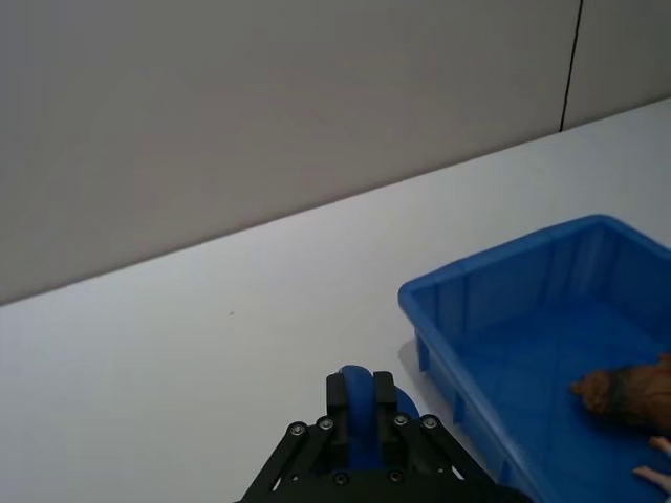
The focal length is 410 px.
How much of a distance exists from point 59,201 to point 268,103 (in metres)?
0.237

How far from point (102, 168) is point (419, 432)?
40.6 cm

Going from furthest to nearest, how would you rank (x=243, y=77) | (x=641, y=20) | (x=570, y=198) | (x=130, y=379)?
(x=641, y=20) → (x=570, y=198) → (x=243, y=77) → (x=130, y=379)

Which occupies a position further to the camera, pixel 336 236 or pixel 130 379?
pixel 336 236

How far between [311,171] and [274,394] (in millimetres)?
273

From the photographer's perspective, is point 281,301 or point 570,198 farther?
point 570,198

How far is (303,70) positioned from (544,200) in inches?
11.64

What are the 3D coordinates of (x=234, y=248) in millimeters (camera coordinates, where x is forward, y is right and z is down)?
(461, -115, 4)

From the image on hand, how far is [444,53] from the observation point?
0.470 m

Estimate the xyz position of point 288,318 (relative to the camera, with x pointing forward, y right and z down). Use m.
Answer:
(0.367, -0.043, 0.065)

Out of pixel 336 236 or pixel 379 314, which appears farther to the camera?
pixel 336 236

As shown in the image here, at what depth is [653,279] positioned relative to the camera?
0.276 m

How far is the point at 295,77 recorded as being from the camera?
0.430 m

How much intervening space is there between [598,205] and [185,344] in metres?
0.433

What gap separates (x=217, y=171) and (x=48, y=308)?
22.2 cm

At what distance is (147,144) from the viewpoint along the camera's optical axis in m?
0.417

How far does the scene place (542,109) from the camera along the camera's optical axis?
0.556 metres

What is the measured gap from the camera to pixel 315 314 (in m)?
0.366

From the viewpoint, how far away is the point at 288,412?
29.6cm

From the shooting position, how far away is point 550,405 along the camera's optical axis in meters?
0.265

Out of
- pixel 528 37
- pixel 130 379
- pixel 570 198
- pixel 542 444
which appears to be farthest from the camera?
pixel 528 37

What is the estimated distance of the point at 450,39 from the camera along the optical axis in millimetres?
463

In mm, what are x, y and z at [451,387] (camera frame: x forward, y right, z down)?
(260, 72, 90)
